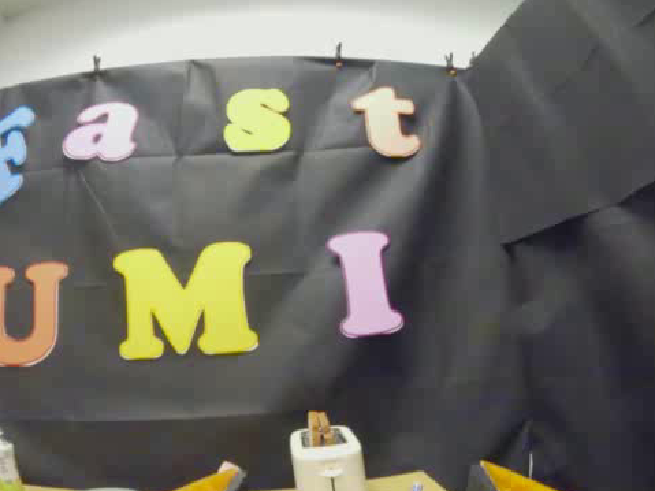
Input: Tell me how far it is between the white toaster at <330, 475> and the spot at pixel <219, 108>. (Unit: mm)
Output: Looks like 1127mm.
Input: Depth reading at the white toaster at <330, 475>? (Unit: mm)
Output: Looks like 632mm.
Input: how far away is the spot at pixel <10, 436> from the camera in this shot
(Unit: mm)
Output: It's about 814mm away.
